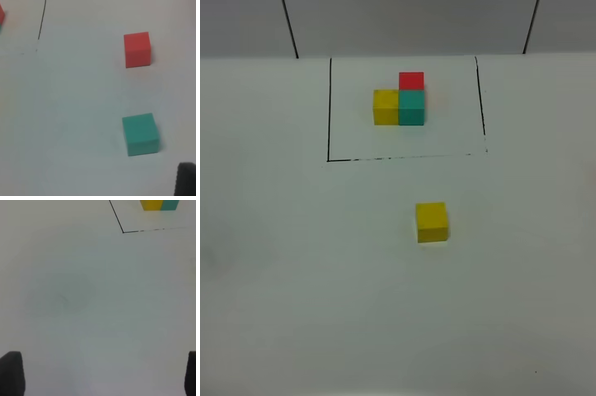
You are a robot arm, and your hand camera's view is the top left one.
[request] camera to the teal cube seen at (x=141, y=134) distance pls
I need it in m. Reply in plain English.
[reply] Seen from the camera, the teal cube seen at (x=141, y=134) lies at a depth of 0.360 m.
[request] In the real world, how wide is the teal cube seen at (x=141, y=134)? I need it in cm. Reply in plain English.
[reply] Measured across, the teal cube seen at (x=141, y=134) comes to 4.3 cm.
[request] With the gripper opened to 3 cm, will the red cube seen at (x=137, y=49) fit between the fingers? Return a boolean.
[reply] False
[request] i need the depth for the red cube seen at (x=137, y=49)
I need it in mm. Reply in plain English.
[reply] Along the camera's viewing axis, the red cube seen at (x=137, y=49) is 446 mm out.
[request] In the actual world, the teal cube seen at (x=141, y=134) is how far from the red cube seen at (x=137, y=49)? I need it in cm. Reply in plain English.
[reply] The red cube seen at (x=137, y=49) lies at a distance from the teal cube seen at (x=141, y=134) of about 15.6 cm.
